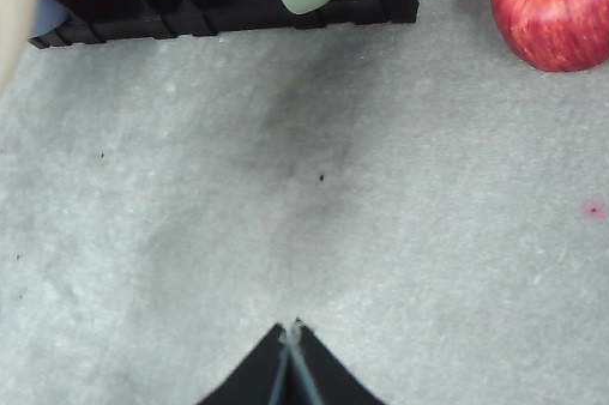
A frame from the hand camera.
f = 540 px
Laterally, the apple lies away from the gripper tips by 13 cm to the right.
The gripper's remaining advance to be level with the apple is 16 cm.
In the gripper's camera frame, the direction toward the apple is up.
